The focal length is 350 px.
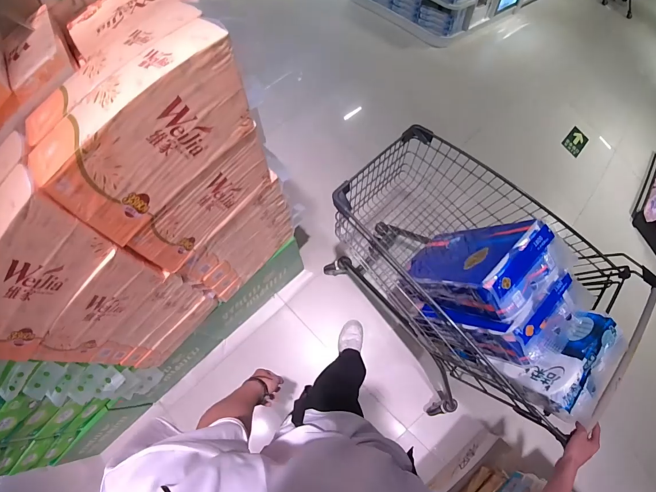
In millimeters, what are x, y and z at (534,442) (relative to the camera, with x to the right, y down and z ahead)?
(1036, 967, 1340)

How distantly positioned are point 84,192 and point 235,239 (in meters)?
0.53

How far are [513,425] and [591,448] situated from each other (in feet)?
3.45

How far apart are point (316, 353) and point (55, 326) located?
110.6 cm

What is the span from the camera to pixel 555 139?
1889mm

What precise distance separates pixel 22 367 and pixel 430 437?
153.0 cm

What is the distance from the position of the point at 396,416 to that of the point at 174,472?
136.6cm

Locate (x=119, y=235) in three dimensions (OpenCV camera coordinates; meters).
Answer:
(-0.363, -0.023, 0.538)

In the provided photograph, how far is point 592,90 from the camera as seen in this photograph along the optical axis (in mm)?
1836

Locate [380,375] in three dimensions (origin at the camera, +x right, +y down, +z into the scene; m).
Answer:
(0.222, 0.543, 1.413)

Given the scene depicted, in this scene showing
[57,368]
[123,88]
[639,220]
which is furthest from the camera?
[639,220]

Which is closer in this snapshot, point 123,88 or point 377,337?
point 123,88

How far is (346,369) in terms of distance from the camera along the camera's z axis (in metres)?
1.36

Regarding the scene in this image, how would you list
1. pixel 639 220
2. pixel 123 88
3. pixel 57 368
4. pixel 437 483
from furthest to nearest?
pixel 639 220 > pixel 437 483 > pixel 57 368 > pixel 123 88

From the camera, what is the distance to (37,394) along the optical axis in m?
0.59

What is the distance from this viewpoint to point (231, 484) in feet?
0.73

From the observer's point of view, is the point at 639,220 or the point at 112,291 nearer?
the point at 112,291

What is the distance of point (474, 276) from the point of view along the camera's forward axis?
0.68 m

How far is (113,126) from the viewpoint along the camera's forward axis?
1.259 ft

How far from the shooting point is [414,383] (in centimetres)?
140.6

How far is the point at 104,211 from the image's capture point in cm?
47.3

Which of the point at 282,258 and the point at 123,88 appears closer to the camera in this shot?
the point at 123,88

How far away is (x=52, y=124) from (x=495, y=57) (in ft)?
8.54
